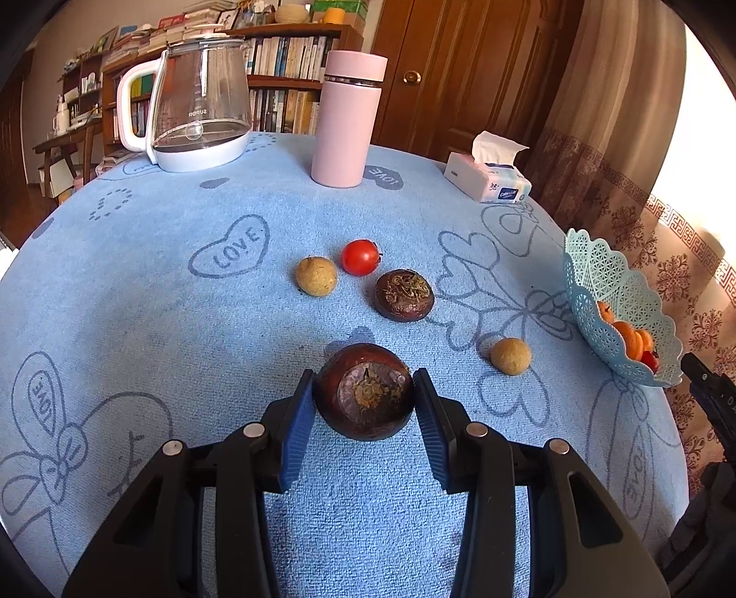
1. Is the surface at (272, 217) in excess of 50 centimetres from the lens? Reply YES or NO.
NO
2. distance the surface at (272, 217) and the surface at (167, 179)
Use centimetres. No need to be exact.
17 centimetres
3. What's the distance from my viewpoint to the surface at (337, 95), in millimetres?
230 millimetres
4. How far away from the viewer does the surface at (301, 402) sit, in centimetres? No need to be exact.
9 centimetres
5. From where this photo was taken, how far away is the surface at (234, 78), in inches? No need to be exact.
10 inches
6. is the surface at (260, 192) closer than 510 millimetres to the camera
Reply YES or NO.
YES
